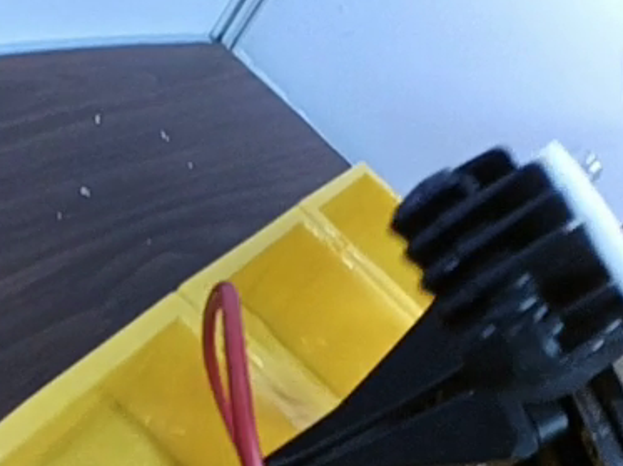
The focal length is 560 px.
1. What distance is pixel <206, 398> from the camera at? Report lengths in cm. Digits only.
22.8
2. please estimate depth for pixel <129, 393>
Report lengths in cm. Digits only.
25.1
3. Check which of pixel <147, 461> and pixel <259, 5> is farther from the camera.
pixel <259, 5>
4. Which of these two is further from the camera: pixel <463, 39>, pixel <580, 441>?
pixel <463, 39>
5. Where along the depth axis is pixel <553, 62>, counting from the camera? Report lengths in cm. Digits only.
53.9
